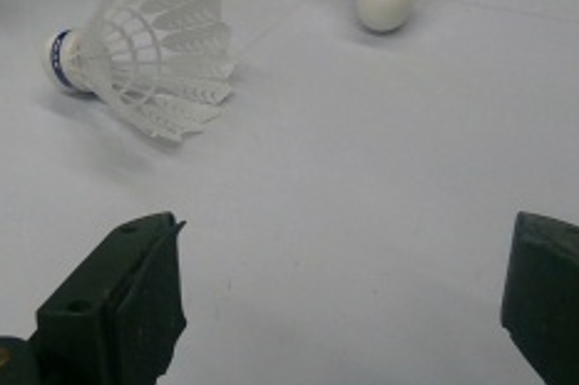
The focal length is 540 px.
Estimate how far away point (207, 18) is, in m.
0.202
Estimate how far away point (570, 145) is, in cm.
19.2
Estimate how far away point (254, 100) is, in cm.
22.6
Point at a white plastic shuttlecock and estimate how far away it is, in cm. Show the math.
Position in the image: (162, 33)
Endpoints: (105, 1), (203, 123)
Apparent span = sqrt((203 - 105)^2 + (123 - 1)^2) = 156 px
Physical span ≈ 5.6 cm
Depth = focal length * physical span / apparent span = 540 * 5.6 / 156 = 19.4 cm
